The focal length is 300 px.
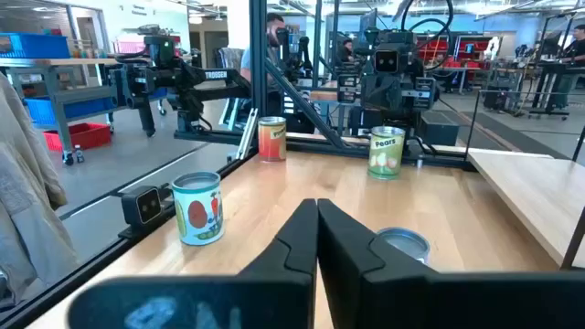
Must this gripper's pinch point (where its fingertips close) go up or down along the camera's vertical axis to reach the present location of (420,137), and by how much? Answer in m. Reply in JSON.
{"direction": "up", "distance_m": 0.081}

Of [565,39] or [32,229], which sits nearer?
[32,229]

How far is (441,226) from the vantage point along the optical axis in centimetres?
45.0

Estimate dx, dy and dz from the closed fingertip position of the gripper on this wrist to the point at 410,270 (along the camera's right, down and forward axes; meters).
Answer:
(0.013, 0.003, -0.052)

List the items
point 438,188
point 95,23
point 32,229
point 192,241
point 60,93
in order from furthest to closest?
point 95,23 > point 60,93 > point 32,229 > point 438,188 > point 192,241

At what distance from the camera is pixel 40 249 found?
1.010m

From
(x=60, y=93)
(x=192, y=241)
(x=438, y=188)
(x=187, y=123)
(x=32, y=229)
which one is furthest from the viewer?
(x=60, y=93)

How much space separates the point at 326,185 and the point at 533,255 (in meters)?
0.336

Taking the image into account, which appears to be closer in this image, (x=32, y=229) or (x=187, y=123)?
(x=187, y=123)

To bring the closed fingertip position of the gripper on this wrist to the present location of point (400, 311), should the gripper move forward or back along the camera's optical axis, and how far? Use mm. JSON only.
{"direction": "back", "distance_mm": 61}

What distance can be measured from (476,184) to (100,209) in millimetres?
2345

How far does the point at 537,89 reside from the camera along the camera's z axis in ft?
15.900

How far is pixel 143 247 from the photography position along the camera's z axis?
0.399 meters

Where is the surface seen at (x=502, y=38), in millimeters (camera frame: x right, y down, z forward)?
(3306, -1940, 4583)

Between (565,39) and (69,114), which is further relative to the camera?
(565,39)

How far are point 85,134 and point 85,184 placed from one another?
1191 mm

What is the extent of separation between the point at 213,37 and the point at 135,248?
447.3 cm

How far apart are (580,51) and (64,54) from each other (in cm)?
653.0

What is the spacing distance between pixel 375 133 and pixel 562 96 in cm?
616.9

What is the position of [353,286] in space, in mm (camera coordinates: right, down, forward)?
(15, 30, 71)

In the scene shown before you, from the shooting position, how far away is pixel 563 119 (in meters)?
5.059

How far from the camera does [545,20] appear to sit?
443.3cm

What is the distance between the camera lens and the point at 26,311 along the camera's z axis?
0.971ft

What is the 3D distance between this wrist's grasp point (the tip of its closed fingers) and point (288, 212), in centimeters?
38.8

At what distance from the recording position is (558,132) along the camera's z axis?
4.271 m

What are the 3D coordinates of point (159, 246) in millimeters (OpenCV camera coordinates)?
(-181, 115, 401)

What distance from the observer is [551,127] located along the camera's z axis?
4.604 m
